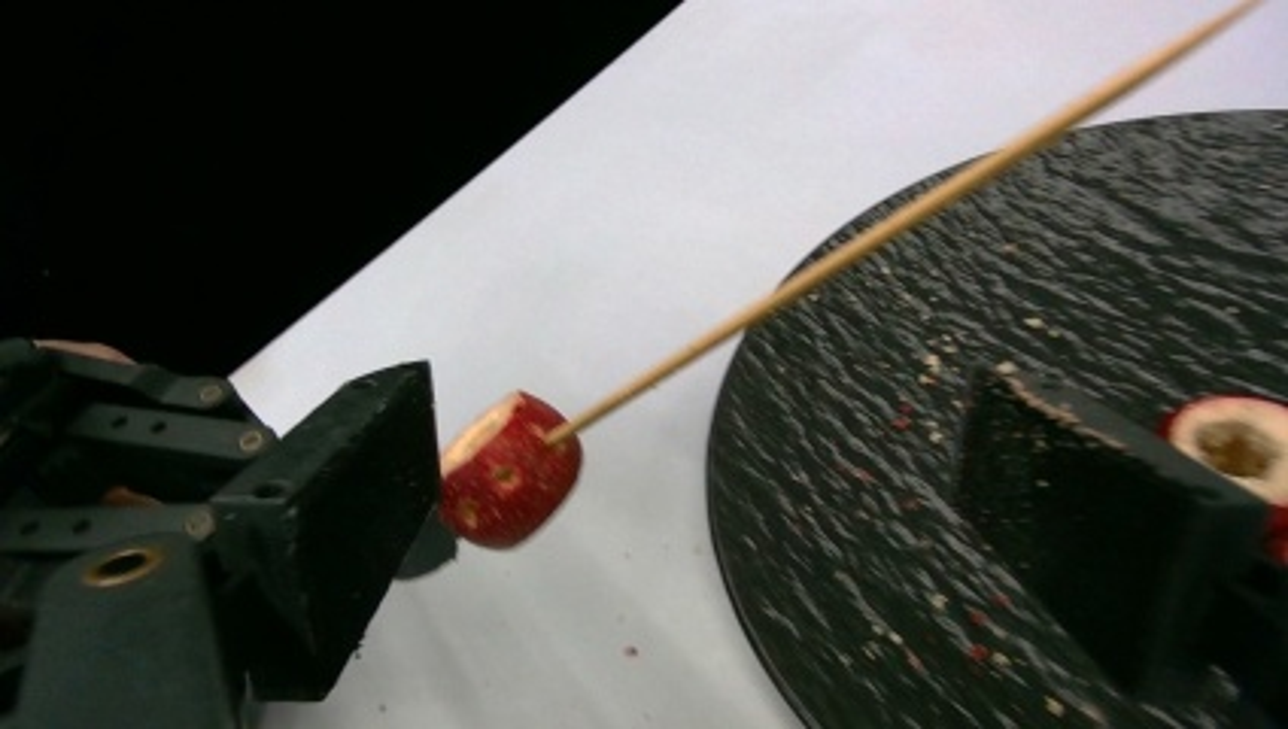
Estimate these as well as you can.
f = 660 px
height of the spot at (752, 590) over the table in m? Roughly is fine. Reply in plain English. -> Relative to the table, the height of the spot at (752, 590) is 0.02 m.
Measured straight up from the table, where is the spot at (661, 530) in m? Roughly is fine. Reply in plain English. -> Measured up from the table, the spot at (661, 530) is at 0.00 m.
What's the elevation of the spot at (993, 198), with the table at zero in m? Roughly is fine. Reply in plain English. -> The spot at (993, 198) is 0.02 m above the table.
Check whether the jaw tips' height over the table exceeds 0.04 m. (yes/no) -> yes
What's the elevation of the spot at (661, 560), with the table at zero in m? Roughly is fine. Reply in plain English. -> The spot at (661, 560) is 0.00 m above the table.
